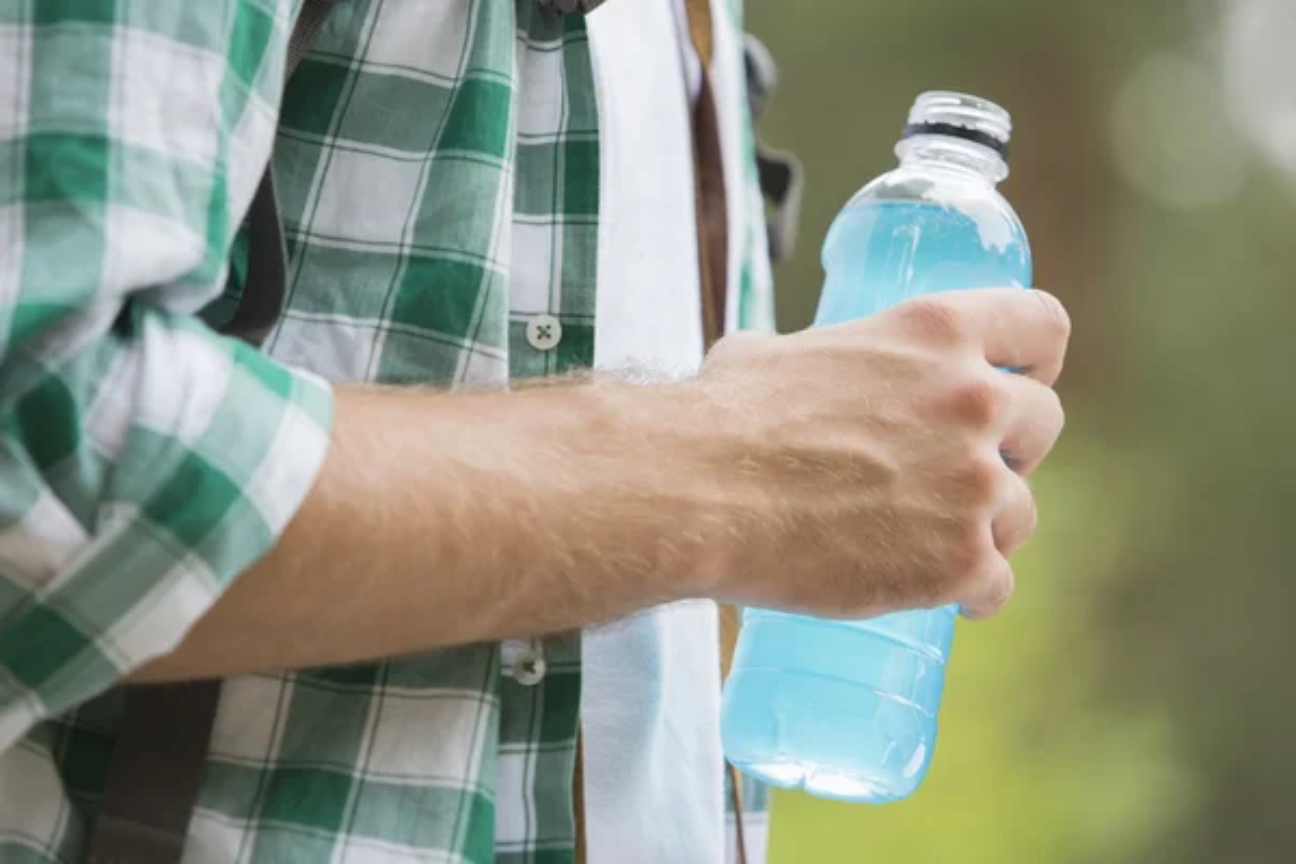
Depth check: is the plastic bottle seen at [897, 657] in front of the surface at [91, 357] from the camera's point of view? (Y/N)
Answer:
N.
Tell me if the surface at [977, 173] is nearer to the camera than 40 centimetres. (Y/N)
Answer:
N.
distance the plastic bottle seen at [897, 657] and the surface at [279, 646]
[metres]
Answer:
Around 0.221 metres, point to point.
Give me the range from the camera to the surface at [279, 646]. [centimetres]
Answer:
Roughly 54.6 centimetres.
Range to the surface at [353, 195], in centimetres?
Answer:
61.5 centimetres.
